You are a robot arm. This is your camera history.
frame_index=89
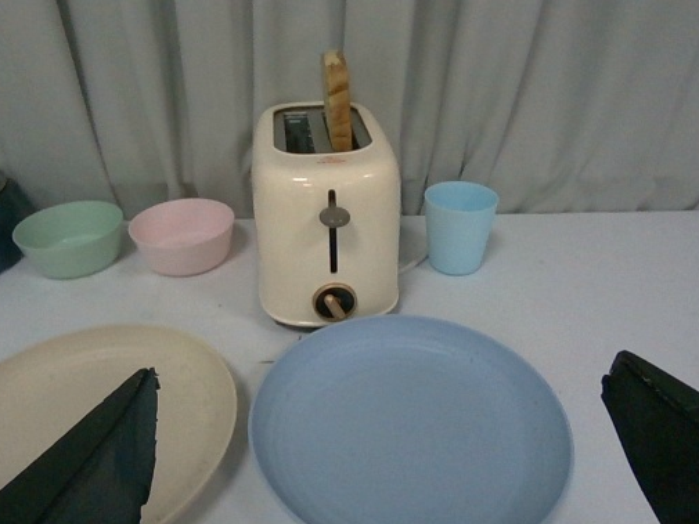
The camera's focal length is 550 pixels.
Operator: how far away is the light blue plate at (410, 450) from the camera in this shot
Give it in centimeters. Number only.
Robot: 40.6
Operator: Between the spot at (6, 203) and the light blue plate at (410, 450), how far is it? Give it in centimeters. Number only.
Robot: 52.2
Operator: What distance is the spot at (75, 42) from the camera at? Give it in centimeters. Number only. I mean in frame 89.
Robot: 58.0
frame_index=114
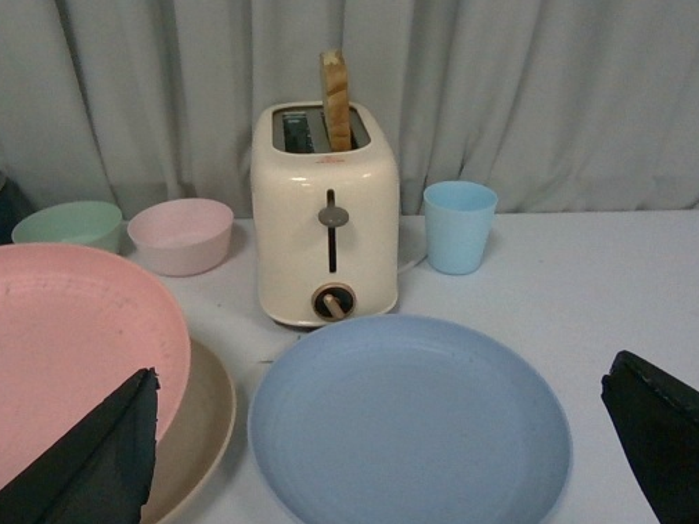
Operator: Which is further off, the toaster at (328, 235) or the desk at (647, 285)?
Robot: desk
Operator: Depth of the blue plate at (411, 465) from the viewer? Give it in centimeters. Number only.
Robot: 39.5
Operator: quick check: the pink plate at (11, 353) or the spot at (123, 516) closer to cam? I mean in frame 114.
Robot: spot at (123, 516)
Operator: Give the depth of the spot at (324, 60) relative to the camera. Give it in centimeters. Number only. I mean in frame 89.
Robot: 50.1
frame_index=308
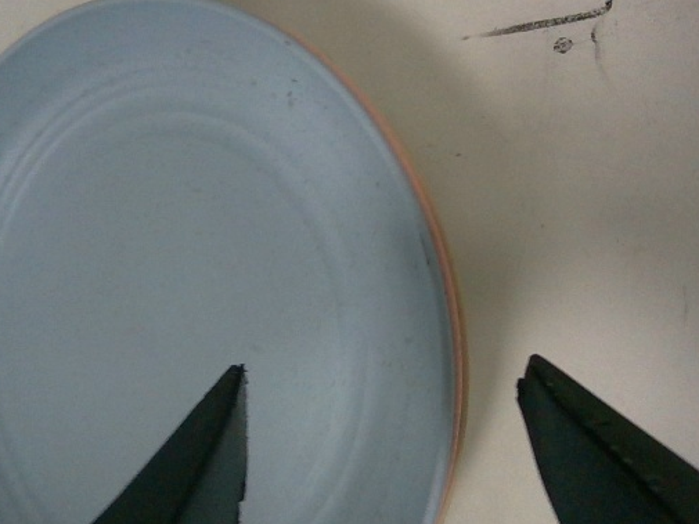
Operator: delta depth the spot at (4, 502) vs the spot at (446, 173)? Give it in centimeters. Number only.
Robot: 4.5
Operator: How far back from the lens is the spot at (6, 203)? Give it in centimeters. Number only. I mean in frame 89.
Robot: 60.4
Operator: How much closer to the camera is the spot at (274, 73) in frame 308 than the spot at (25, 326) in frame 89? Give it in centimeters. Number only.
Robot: 37.0
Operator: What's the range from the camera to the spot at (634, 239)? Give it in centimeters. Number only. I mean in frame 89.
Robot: 68.3
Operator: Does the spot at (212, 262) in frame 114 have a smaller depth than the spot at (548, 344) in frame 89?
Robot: No
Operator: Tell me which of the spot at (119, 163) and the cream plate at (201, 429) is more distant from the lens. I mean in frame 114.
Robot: spot at (119, 163)
